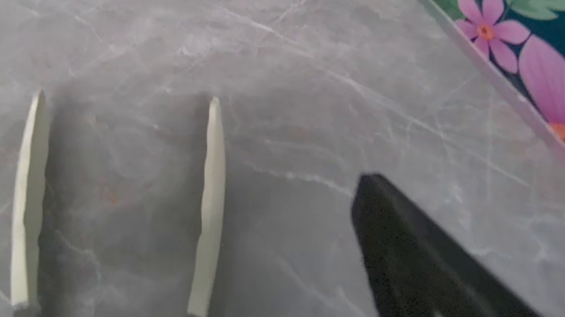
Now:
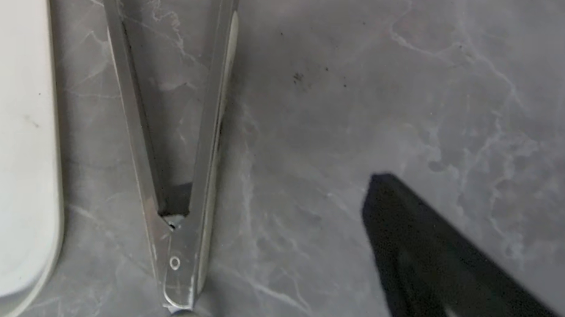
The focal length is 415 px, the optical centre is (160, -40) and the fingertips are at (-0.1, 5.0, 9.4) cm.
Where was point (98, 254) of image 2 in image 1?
out of view
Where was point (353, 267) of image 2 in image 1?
out of view
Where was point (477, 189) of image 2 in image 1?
out of view
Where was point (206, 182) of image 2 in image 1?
out of view
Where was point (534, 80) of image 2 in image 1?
out of view
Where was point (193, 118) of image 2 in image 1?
out of view
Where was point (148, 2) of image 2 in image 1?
[77, 309]
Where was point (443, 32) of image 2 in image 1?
out of view
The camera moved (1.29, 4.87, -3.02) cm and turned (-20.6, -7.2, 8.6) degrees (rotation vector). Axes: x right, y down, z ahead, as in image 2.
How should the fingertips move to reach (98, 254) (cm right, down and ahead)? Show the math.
Match in image 1: out of view, so can't triangulate
Estimated depth ≈ 20.1 cm
Right of the camera ≈ -3.1 cm
Down from the camera ≈ 13.4 cm
Offset = (right, down, depth) - fingertips = (-3.1, 13.4, 20.1) - (-0.1, 5.0, 9.4) = (-3.0, 8.4, 10.7) cm
Between the fingers? no
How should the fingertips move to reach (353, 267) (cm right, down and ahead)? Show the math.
Match in image 1: out of view, so can't triangulate
Estimated depth ≈ 18.1 cm
Right of the camera ≈ 8.4 cm
Down from the camera ≈ 12.6 cm
Offset = (right, down, depth) - fingertips = (8.4, 12.6, 18.1) - (-0.1, 5.0, 9.4) = (8.5, 7.6, 8.7) cm
Between the fingers? no
